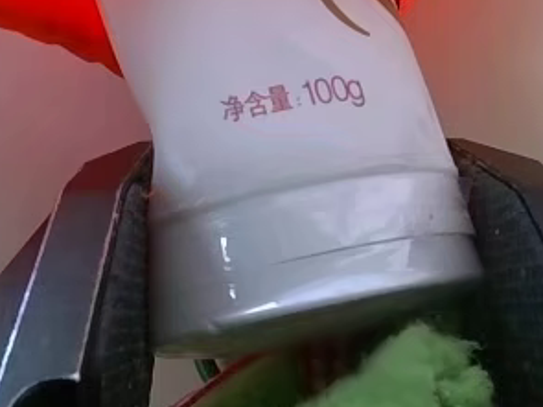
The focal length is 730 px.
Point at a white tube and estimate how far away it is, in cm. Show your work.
Pixel: (267, 124)
Edges: (153, 146), (430, 95)
Apparent size = sqrt((430 - 153)^2 + (146 - 95)^2) = 282 px
True size ≈ 3.4 cm
Depth = focal length * true size / apparent size = 730 * 3.4 / 282 = 8.8 cm
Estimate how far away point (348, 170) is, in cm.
7.7
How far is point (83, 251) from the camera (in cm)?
6.8
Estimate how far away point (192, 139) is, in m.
0.083
